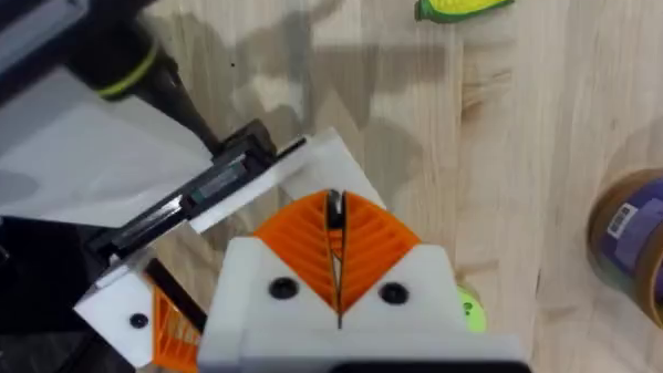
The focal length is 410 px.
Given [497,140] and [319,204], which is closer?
[319,204]

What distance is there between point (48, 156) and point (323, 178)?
0.118 metres

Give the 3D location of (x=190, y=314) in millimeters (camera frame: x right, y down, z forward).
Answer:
(-84, 77, 242)

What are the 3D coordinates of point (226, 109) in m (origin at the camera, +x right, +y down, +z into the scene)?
(-0.098, -0.072, 0.375)

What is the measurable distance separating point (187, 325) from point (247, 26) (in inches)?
9.87

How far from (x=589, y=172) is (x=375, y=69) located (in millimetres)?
236

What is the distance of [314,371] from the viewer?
0.099 metres

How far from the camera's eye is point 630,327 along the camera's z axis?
0.453m

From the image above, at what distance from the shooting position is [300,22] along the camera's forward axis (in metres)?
0.354

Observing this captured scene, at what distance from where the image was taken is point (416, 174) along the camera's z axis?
15.61 inches

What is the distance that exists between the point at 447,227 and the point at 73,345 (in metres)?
1.536

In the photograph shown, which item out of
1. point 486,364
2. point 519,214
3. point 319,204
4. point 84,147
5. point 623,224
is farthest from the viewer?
point 519,214

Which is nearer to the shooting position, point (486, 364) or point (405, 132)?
point (486, 364)

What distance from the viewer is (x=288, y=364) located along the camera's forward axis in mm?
99

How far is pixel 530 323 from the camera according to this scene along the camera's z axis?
17.67 inches

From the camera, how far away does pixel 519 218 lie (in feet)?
1.353

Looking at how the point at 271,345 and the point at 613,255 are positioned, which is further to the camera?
the point at 613,255

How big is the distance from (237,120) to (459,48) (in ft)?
0.699

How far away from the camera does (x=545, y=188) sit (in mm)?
404

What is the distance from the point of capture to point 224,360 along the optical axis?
100 mm

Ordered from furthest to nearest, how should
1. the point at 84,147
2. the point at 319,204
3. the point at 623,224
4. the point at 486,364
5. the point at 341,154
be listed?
the point at 623,224 → the point at 341,154 → the point at 319,204 → the point at 84,147 → the point at 486,364

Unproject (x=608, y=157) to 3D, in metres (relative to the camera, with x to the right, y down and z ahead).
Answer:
(0.270, -0.028, 0.396)

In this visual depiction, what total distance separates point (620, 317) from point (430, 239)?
238 millimetres
